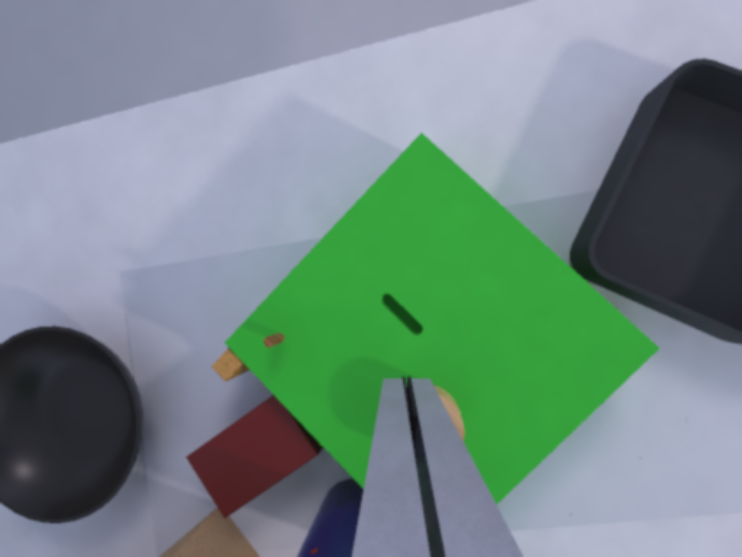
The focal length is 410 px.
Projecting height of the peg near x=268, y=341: 1.8 cm
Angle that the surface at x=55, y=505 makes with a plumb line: 31 deg
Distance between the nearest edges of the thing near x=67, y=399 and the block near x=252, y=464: 3.8 cm
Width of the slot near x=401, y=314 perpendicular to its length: 0.8 cm
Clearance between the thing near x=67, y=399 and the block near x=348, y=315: 8.6 cm
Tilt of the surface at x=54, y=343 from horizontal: 49 deg
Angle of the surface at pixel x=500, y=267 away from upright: 90 deg
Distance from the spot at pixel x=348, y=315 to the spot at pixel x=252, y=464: 12.5 cm
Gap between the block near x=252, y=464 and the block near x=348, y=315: 0.4 cm
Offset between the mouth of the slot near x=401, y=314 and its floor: 1.4 cm
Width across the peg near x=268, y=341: 0.7 cm
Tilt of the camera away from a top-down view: 7 deg
